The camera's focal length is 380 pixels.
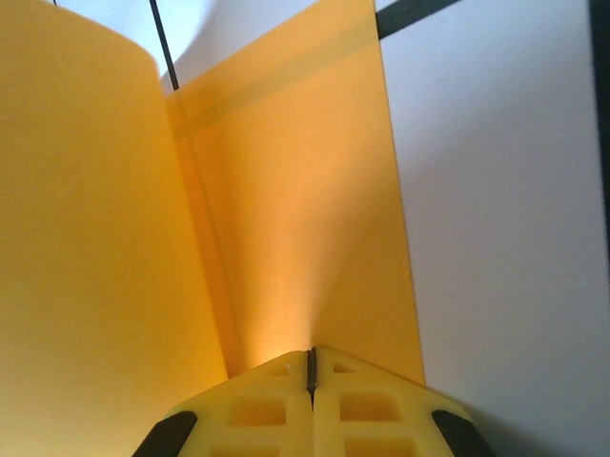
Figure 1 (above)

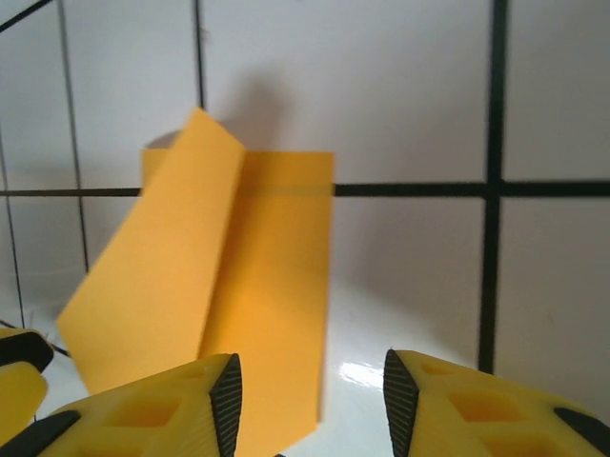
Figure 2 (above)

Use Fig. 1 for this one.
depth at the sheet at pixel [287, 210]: 9 centimeters
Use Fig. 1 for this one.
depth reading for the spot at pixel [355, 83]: 6 centimeters
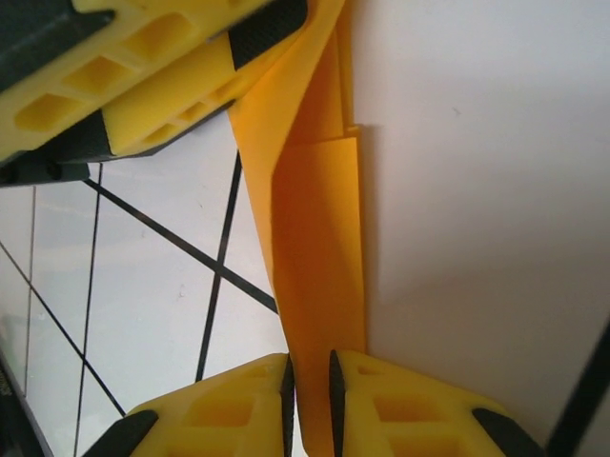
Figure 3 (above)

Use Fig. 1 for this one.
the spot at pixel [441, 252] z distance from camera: 6 centimeters
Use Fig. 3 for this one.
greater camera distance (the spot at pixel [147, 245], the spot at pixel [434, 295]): the spot at pixel [147, 245]
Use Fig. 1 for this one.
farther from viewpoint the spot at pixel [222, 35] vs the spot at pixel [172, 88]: the spot at pixel [172, 88]
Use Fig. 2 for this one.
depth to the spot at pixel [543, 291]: 9 centimeters
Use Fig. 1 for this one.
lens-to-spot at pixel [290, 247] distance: 9 centimeters
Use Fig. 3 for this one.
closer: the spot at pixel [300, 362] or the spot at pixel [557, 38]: the spot at pixel [557, 38]
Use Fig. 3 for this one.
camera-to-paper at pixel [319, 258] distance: 9 centimeters
